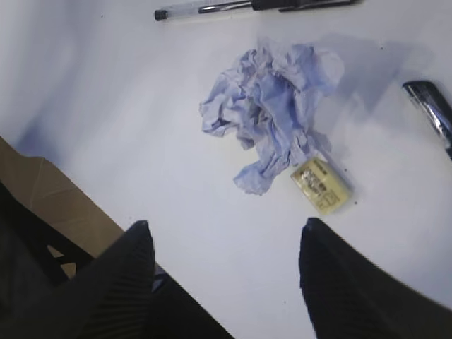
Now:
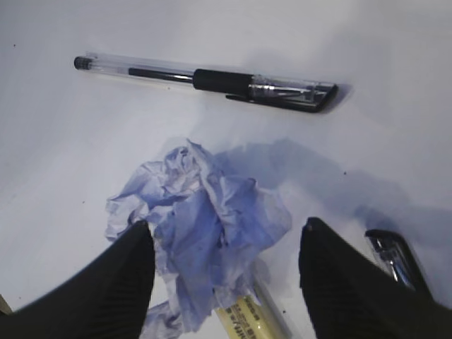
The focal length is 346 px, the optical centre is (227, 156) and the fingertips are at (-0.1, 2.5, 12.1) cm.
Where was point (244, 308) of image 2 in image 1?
[314, 169]
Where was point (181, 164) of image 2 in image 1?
[253, 61]
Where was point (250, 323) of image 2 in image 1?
[320, 179]
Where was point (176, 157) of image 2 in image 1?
[248, 58]
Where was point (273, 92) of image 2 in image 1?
out of view
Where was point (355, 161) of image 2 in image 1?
[389, 35]
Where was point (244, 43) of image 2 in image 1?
out of view
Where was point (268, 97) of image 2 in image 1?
[312, 1]
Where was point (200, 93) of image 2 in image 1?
[258, 14]
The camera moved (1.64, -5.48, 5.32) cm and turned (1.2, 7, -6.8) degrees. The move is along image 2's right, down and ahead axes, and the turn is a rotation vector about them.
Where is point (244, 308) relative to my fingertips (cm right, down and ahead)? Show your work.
Same point in image 1: (314, 169)
Lens distortion: small
With the camera's turn undone = (314, 169) rotated by (-1.2, -7, 6.8) degrees = (268, 183)
Disparity in y = 183 - 308 = -125 px
Pixels from centre = 183 - 156 = 27 px
Depth = (focal length · move down - pixels from centre · move ahead) / disparity = (346 · (-5.48) - 27 · 5.32) / (-125) = (-1896.08 - 143.64) / (-125) = -2039.72 / (-125) = 16.3 cm
Right of the camera = (x - centre x) · depth / focal length = (244 - 227) · 16.3 / 346 = 0.8 cm
Down from the camera = (y - centre y) · depth / focal length = (308 - 156) · 16.3 / 346 = 7.2 cm
From the fingertips = (right, down, depth) - fingertips = (0.8, 7.2, 16.3) - (-0.1, 2.5, 12.1) = (0.9, 4.7, 4.2) cm
Would closing now pinch that exact spot? no
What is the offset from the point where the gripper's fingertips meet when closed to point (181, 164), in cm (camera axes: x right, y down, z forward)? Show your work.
Same point in image 1: (253, 61)
Lens distortion: small
With the camera's turn undone = (253, 61) rotated by (-1.2, -7, 6.8) degrees = (221, 70)
Disparity in y = 70 - 164 = -94 px
Pixels from centre = 70 - 156 = -86 px
Depth = (focal length · move down - pixels from centre · move ahead) / disparity = (346 · (-5.48) - (-86) · 5.32) / (-94) = (-1896.08 - (-457.52)) / (-94) = -1438.56 / (-94) = 15.3 cm
Right of the camera = (x - centre x) · depth / focal length = (181 - 227) · 15.3 / 346 = -2.0 cm
Down from the camera = (y - centre y) · depth / focal length = (164 - 156) · 15.3 / 346 = 0.4 cm
From the fingertips = (right, down, depth) - fingertips = (-2.0, 0.4, 15.3) - (-0.1, 2.5, 12.1) = (-1.9, -2.1, 3.2) cm
Would closing now pinch that exact spot? no
